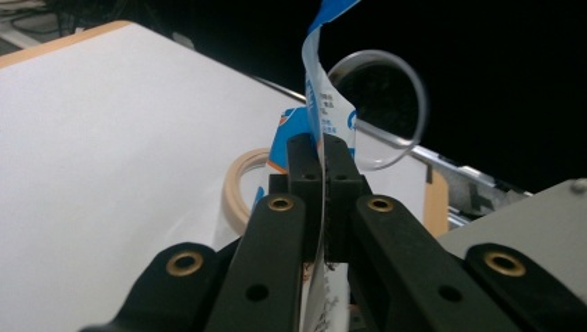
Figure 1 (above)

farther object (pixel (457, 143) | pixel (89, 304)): Pixel (457, 143).
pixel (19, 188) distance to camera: 9.8 in.
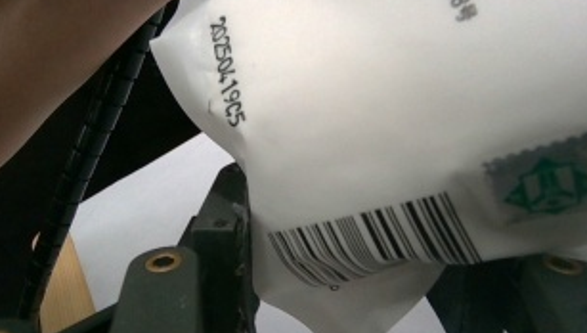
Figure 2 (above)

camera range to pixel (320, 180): 2.7 in.
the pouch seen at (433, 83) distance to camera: 2.3 in.
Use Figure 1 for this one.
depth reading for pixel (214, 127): 14.4 in.
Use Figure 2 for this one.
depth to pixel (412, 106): 2.4 in.
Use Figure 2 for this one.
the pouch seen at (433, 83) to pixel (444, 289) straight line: 1.9 in.
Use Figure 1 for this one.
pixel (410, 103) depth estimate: 7.6 in.
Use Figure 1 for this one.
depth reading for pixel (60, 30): 59.8 in.
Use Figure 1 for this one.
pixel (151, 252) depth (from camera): 9.6 in.
